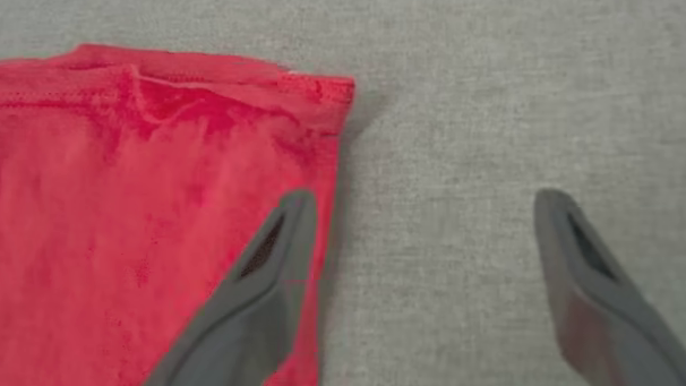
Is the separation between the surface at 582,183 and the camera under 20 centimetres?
Yes.
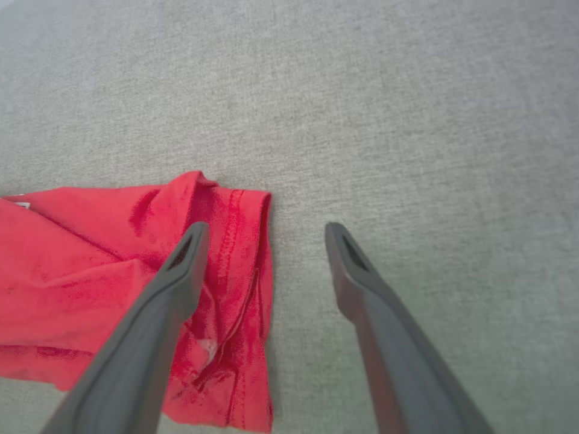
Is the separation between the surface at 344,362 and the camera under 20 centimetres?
Yes.
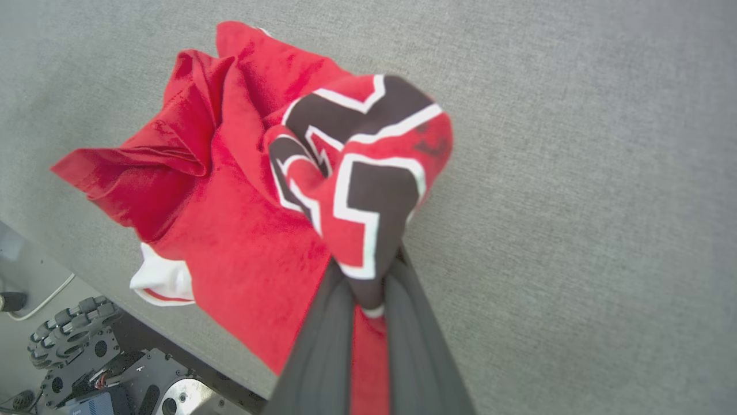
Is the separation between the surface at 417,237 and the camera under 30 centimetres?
Yes.
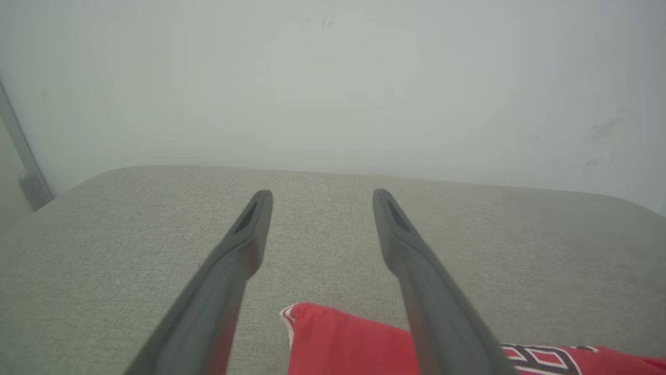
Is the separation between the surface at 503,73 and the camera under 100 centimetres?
Yes.
